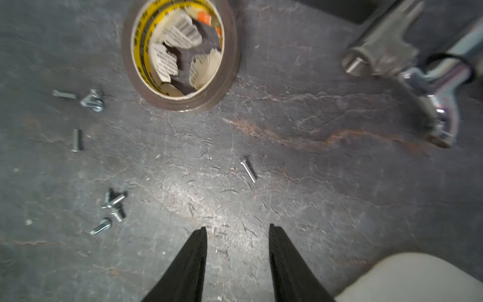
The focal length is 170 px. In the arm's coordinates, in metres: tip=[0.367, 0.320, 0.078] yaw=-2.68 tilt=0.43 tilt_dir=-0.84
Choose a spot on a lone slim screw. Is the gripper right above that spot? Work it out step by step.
Lone slim screw: at (248, 171)
Going straight down, the gripper lands at: (247, 199)
Gap right in the image ≈ 0.002 m
Gap up in the image ≈ 0.026 m
Image right, in the arm's axes = (cos(yaw), sin(yaw)) = (cos(-2.68), sin(-2.68)) = (-0.895, -0.445)
Image up, in the arm's axes = (-sin(yaw), cos(yaw)) = (0.445, -0.895)
Move = gap right × image right + gap up × image up = 0.002 × (-0.895, -0.445) + 0.026 × (0.445, -0.895) = (0.010, -0.024) m
Goal = tip + move = (0.367, 0.320) + (0.010, -0.024) = (0.377, 0.296) m
Length of the move = √(0.010² + (-0.024)²) = 0.026 m
Lined up (within 0.02 m)? 0.026 ≥ 0.02, so no
